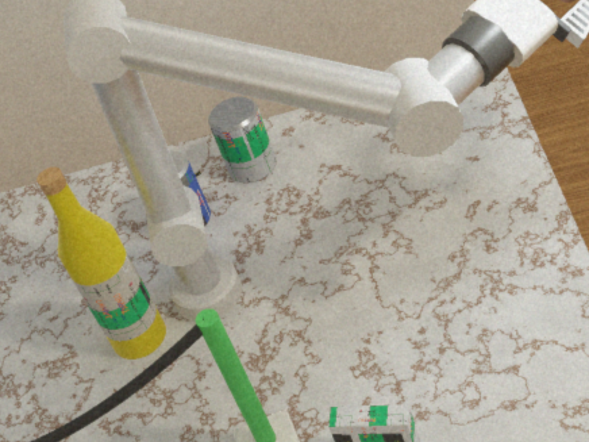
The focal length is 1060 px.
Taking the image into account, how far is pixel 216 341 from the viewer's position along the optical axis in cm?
108.3

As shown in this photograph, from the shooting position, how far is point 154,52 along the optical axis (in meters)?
1.10

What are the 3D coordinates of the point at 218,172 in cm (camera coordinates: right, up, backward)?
(-11.5, 7.3, -159.8)

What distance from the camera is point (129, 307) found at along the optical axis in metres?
1.32

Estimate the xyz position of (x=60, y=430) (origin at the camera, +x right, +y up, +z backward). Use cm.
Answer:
(-24.7, -22.1, -111.1)

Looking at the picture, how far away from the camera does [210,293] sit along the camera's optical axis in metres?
1.38

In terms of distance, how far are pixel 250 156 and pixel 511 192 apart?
36.2 cm

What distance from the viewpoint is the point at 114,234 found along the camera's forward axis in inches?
50.10

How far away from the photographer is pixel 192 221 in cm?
129.2

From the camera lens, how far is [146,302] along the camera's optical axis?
1345 mm

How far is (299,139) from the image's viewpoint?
5.254 feet
